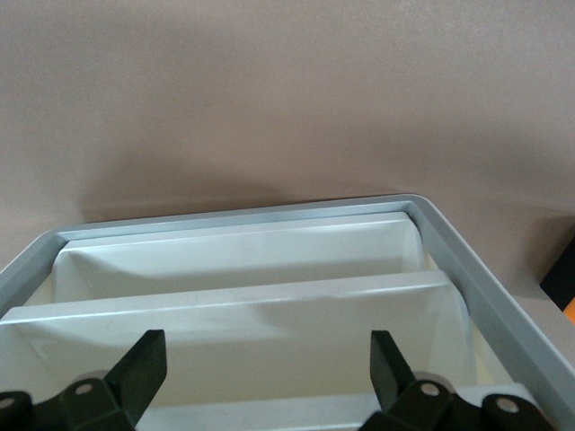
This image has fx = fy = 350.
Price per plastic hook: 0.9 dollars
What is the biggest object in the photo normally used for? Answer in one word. Storage
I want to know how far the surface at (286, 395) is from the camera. I'd estimate 0.227 m.
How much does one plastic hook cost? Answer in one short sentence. One plastic hook costs 0.9 dollars.
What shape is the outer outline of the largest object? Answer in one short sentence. It looks roughly rectangular with rounded corners.
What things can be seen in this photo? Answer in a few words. White plastic drawers in a grey frame, black gripper fingers, a black and orange object
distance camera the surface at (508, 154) 0.243 m or so.
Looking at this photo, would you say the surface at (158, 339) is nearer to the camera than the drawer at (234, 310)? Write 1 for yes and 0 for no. 1
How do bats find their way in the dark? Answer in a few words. Mostly by echolocation
